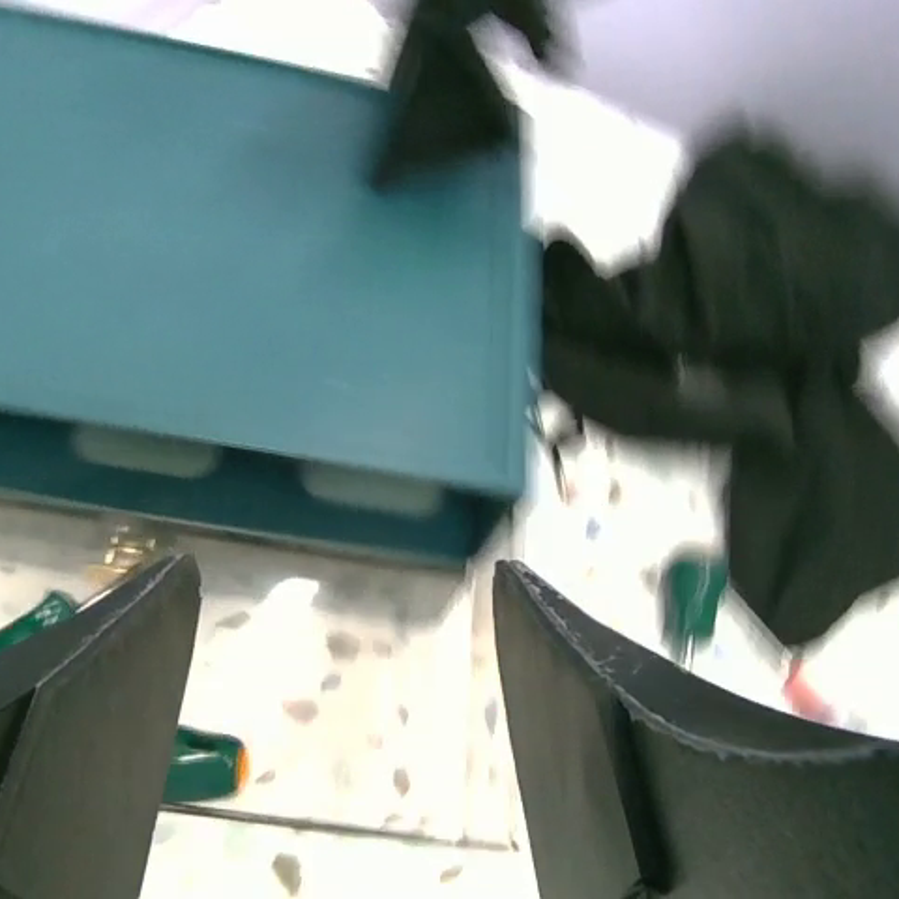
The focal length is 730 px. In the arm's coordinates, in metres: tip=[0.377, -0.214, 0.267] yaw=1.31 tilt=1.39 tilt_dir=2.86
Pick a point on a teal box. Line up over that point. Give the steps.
Teal box: at (55, 225)
Going straight down, the gripper lands at: (296, 763)
Gap right in the picture ≈ -0.118 m
Gap up in the picture ≈ 0.182 m
Picture right, in the arm's axes = (cos(yaw), sin(yaw)) = (cos(1.31), sin(1.31)) = (0.258, 0.966)
Picture up, in the arm's axes = (-sin(yaw), cos(yaw)) = (-0.966, 0.258)
Move = gap right × picture right + gap up × picture up = -0.118 × (0.258, 0.966) + 0.182 × (-0.966, 0.258) = (-0.206, -0.067) m
Goal = tip + move = (0.377, -0.214) + (-0.206, -0.067) = (0.171, -0.281) m
Length of the move = √((-0.206)² + (-0.067)²) = 0.217 m
Lined up before moving (within 0.02 m)? 0.217 ≥ 0.02, so no
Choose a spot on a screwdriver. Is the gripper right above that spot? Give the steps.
Screwdriver: at (208, 768)
Going straight down, the gripper lands at: (296, 763)
Gap right in the picture ≈ -0.035 m
Gap up in the picture ≈ -0.018 m
Picture right, in the arm's axes = (cos(yaw), sin(yaw)) = (cos(1.31), sin(1.31)) = (0.258, 0.966)
Picture up, in the arm's axes = (-sin(yaw), cos(yaw)) = (-0.966, 0.258)
Move = gap right × picture right + gap up × picture up = -0.035 × (0.258, 0.966) + (-0.018) × (-0.966, 0.258) = (0.008, -0.038) m
Goal = tip + move = (0.377, -0.214) + (0.008, -0.038) = (0.385, -0.252) m
Length of the move = √(0.008² + (-0.038)²) = 0.039 m
Lined up (within 0.02 m)? 0.039 ≥ 0.02, so no
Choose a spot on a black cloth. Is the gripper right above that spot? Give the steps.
Black cloth: at (723, 341)
Going straight down, the gripper lands at: (296, 763)
Gap right in the picture ≈ 0.276 m
Gap up in the picture ≈ 0.269 m
Picture right, in the arm's axes = (cos(yaw), sin(yaw)) = (cos(1.31), sin(1.31)) = (0.258, 0.966)
Picture up, in the arm's axes = (-sin(yaw), cos(yaw)) = (-0.966, 0.258)
Move = gap right × picture right + gap up × picture up = 0.276 × (0.258, 0.966) + 0.269 × (-0.966, 0.258) = (-0.189, 0.336) m
Goal = tip + move = (0.377, -0.214) + (-0.189, 0.336) = (0.188, 0.122) m
Length of the move = √((-0.189)² + 0.336²) = 0.386 m
Lined up (within 0.02 m)? 0.386 ≥ 0.02, so no
